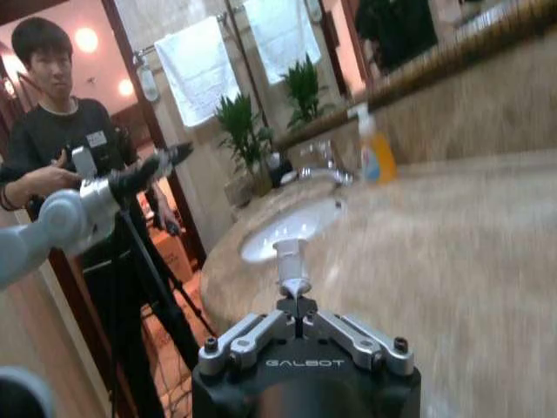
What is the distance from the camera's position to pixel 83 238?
607mm

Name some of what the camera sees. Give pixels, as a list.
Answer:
- tiny white tube [291,264]

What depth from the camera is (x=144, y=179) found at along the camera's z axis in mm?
639
